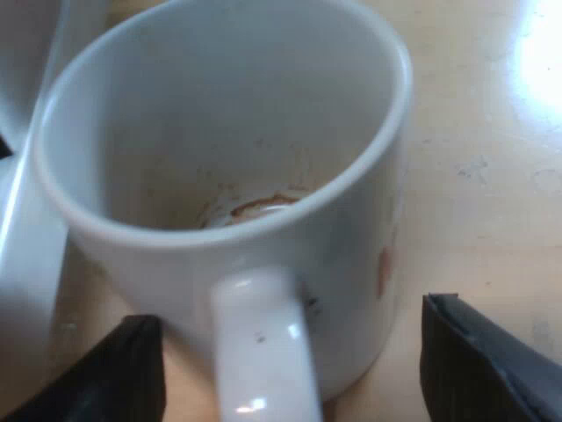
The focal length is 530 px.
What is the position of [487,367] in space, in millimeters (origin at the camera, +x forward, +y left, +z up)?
(83, -30, -22)

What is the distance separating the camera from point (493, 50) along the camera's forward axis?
0.260 m

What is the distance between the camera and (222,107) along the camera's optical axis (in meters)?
0.163

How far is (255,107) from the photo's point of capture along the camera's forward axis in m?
0.166

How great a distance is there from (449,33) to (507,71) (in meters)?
0.039

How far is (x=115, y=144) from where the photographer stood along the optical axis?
5.49 inches

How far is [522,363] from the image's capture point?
0.080m

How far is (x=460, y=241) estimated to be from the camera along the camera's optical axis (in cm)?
19.7

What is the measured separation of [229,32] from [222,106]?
0.077 ft

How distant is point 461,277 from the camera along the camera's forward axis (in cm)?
18.8

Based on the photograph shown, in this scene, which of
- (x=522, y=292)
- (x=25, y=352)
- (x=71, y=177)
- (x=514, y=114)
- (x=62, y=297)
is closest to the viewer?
(x=71, y=177)

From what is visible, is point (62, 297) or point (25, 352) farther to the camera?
point (62, 297)

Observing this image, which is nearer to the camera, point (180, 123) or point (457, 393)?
point (457, 393)

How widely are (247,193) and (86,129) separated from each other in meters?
0.074

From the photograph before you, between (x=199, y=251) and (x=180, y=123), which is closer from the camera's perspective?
(x=199, y=251)

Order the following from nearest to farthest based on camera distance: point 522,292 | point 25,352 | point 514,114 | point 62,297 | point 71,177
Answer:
point 71,177
point 25,352
point 522,292
point 62,297
point 514,114

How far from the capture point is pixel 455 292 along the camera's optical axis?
18.5 cm

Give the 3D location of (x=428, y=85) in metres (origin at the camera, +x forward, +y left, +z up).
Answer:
(0.251, -0.065, 0.063)

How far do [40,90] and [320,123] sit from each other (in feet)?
0.351

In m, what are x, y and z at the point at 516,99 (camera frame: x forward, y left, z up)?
(0.238, -0.100, 0.053)

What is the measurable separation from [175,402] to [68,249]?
0.077 m

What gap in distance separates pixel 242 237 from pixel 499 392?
47mm

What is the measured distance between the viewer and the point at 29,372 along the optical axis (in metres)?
0.156
